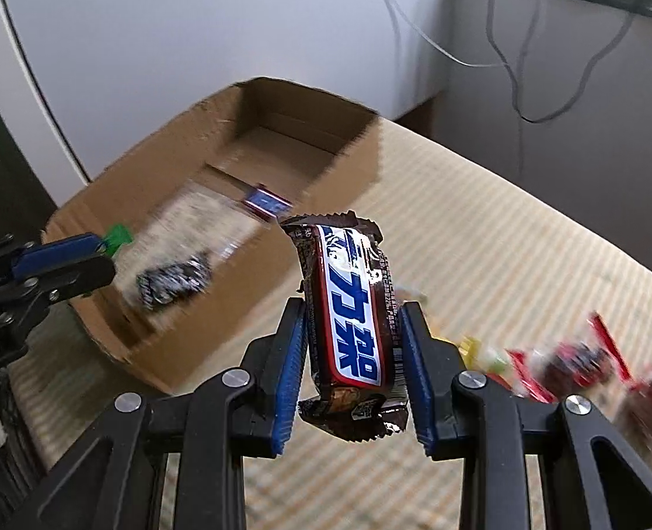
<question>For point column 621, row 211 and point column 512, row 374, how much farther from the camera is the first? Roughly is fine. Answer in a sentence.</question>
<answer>Depth difference is 28 centimeters.</answer>
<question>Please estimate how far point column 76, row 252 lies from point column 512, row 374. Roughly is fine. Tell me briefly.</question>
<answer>Looks like 26 centimeters.</answer>
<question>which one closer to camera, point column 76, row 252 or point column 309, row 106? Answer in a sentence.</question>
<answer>It looks like point column 76, row 252 is nearer.</answer>
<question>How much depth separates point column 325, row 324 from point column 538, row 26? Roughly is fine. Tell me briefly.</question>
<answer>28 centimeters more distance.</answer>
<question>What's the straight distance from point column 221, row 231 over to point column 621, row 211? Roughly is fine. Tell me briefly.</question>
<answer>63 centimeters</answer>
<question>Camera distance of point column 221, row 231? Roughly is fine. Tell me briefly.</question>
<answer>23 centimeters, roughly.</answer>
